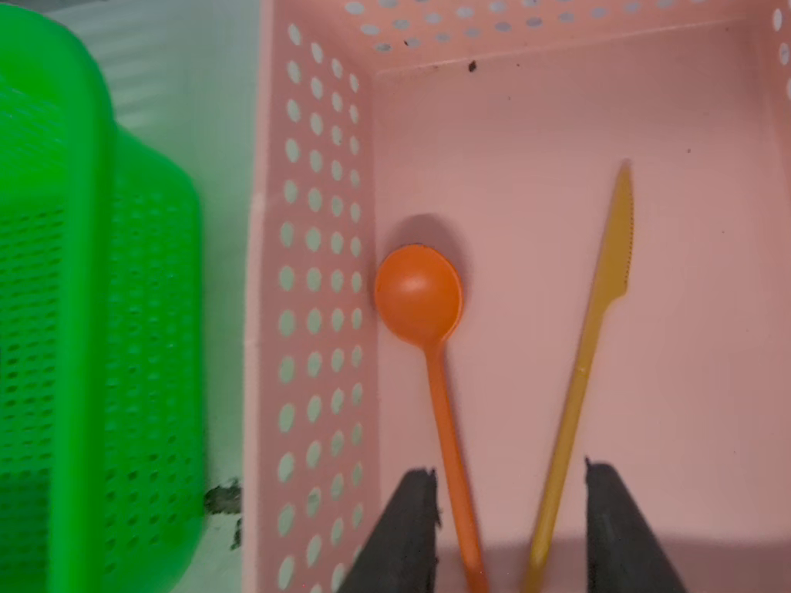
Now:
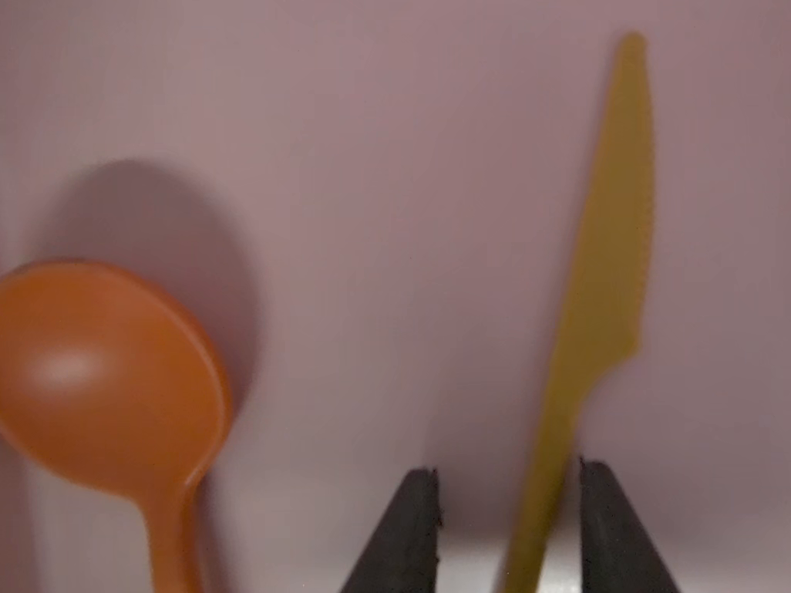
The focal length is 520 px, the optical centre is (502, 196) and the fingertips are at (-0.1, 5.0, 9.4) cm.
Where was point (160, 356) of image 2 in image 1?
[440, 285]
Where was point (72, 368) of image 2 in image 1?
[413, 285]
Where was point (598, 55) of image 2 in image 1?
[611, 170]
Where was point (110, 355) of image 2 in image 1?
[422, 284]
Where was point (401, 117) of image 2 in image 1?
[533, 196]
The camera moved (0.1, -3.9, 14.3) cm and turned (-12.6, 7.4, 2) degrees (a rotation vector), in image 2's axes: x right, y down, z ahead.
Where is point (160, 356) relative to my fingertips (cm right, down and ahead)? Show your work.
Same point in image 1: (440, 285)
Lens distortion: small
Corrected for the turn = (440, 285) rotated by (12.6, -7.4, -2) degrees = (373, 174)
Shift in x = 373 − 160 = 213 px
Pixels from centre = 373 − 502 = -129 px
Depth = (focal length × move right − pixels from centre × move ahead) ÷ shift = (520 × 0.1 − (-129) × 14.3) ÷ 213 = (52 − (-1844.7)) ÷ 213 = 1896.7 ÷ 213 = 8.9 cm
Right of the camera = (x − centre x) × depth ÷ focal length = (160 − 502) × 8.9 ÷ 520 = -5.9 cm
Down from the camera = (y − centre y) × depth ÷ focal length = (356 − 196) × 8.9 ÷ 520 = 2.7 cm
From the fingertips = (right, down, depth) − fingertips = (-5.9, 2.7, 8.9) − (-0.1, 5.0, 9.4) = (-5.8, -2.3, -0.5) cm
Would the fingertips close on that exact spot? no
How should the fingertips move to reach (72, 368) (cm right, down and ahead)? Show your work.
Same point in image 1: (413, 285)
Lens distortion: small
Corrected for the turn = (413, 285) rotated by (12.6, -7.4, -2) degrees = (345, 175)
Shift in x = 345 − 72 = 273 px
Pixels from centre = 345 − 502 = -157 px
Depth = (focal length × move right − pixels from centre × move ahead) ÷ shift = (520 × 0.1 − (-157) × 14.3) ÷ 273 = (52 − (-2245.1)) ÷ 273 = 2297.1 ÷ 273 = 8.4 cm
Right of the camera ≈ -7.0 cm
Down from the camera ≈ 2.6 cm
From the fingertips = (right, down, depth) − fingertips = (-7.0, 2.6, 8.4) − (-0.1, 5.0, 9.4) = (-6.9, -2.4, -1.0) cm
Would the fingertips close on that exact spot? no
